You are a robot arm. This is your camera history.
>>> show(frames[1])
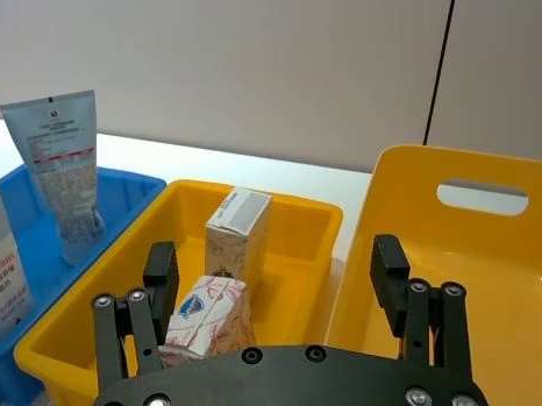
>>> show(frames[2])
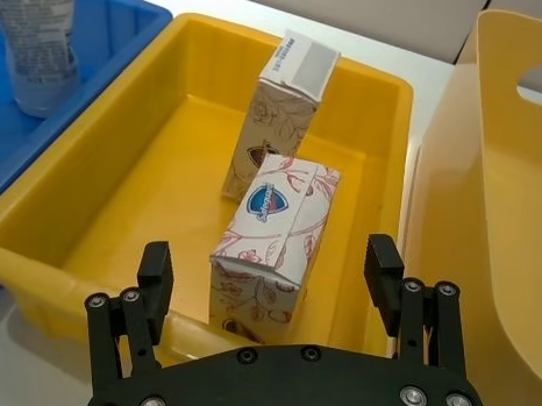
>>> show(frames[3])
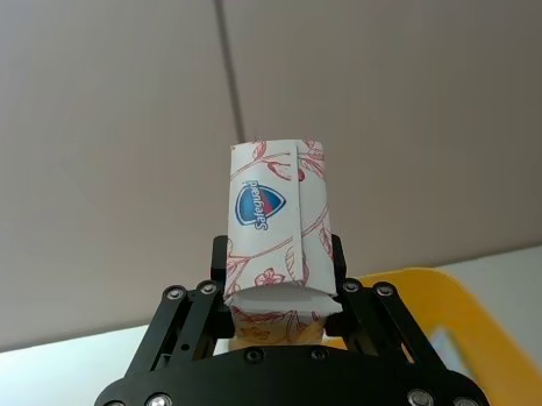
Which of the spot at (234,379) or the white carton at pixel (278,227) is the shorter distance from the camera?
the spot at (234,379)
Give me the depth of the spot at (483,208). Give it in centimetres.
51.1 cm
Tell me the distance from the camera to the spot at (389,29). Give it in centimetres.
41.1 cm
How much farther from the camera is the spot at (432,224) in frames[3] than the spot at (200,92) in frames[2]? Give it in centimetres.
14.3 cm
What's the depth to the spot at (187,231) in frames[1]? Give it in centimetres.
49.4 cm
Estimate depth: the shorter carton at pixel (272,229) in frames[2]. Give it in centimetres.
16.4 cm
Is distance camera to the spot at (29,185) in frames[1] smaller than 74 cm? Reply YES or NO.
YES
